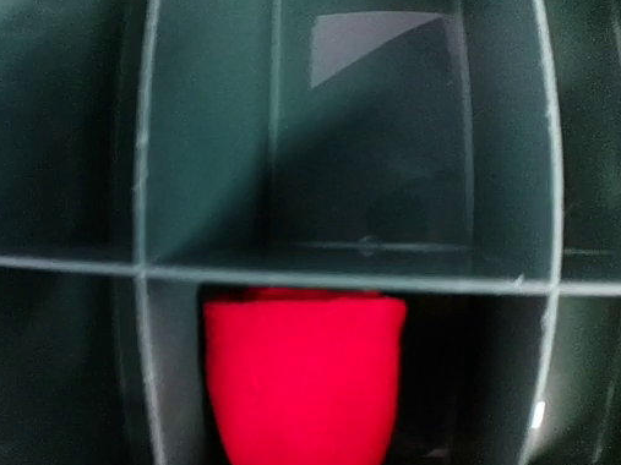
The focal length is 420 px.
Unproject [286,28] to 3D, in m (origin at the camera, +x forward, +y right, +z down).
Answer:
(0.121, -0.007, -0.064)

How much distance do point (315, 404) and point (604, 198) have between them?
0.100 metres

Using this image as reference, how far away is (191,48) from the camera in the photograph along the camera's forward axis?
7.5 cm

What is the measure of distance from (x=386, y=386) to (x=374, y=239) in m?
0.053

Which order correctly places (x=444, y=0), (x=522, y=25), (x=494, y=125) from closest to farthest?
1. (x=522, y=25)
2. (x=494, y=125)
3. (x=444, y=0)

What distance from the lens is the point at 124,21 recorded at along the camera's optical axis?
13.3cm

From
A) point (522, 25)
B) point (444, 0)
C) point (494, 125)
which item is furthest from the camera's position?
point (444, 0)

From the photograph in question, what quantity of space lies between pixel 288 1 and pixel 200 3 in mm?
54

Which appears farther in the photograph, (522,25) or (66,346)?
(66,346)

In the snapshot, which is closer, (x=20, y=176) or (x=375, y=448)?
(x=375, y=448)

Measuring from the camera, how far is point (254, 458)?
0.069 metres

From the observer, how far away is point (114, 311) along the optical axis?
13.5 centimetres

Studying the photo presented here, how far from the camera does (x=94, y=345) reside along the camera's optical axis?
125mm

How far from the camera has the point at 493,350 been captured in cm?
7.7

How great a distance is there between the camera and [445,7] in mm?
110

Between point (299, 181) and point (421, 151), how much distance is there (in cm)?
3.6

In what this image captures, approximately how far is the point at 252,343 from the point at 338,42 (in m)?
0.092

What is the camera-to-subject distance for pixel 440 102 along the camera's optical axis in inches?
4.41

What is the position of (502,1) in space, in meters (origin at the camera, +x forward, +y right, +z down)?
(0.066, 0.037, -0.044)

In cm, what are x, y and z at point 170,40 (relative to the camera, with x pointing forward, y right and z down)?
(6.7, -2.5, -3.4)

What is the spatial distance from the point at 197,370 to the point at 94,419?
75mm

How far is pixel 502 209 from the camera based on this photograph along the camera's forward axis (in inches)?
2.98
